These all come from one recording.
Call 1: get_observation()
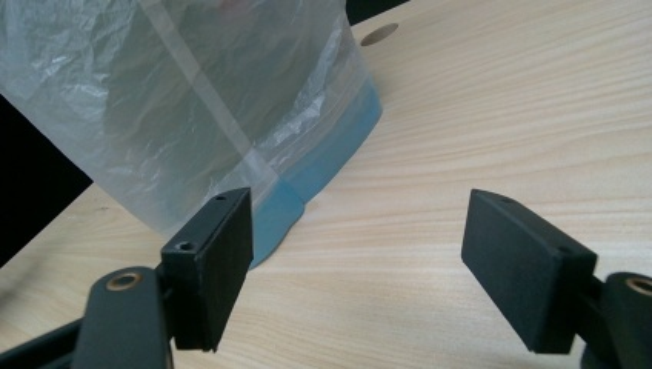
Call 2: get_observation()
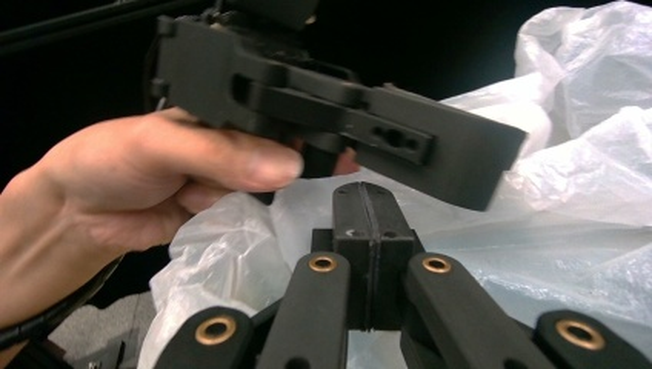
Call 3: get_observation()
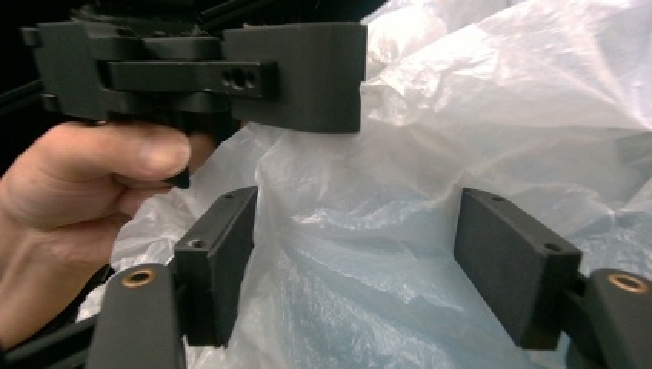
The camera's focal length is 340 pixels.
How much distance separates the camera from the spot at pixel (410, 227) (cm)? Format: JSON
{"result_cm": 10.1}

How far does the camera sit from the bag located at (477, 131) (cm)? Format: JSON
{"result_cm": 9.4}

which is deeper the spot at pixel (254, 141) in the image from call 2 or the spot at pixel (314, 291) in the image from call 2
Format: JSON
{"result": "spot at pixel (254, 141) in the image from call 2"}

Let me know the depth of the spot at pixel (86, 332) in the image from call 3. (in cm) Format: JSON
{"result_cm": 6.2}

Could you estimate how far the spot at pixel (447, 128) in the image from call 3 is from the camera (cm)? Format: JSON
{"result_cm": 9.4}

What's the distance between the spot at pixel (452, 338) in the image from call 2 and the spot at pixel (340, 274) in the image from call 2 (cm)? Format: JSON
{"result_cm": 2.5}

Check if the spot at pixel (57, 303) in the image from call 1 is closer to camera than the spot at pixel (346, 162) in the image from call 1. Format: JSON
{"result": false}

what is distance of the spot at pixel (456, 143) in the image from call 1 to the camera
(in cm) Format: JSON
{"result_cm": 20.4}

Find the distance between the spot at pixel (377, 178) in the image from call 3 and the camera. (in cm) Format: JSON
{"result_cm": 10.1}

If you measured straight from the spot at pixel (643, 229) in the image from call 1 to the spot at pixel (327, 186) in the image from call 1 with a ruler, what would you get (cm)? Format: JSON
{"result_cm": 16.6}

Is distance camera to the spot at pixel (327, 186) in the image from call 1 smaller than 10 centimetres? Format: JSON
{"result": false}

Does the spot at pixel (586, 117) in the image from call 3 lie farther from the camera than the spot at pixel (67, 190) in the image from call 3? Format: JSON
{"result": false}

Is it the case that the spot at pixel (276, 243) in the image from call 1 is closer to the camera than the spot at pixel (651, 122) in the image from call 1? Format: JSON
{"result": false}

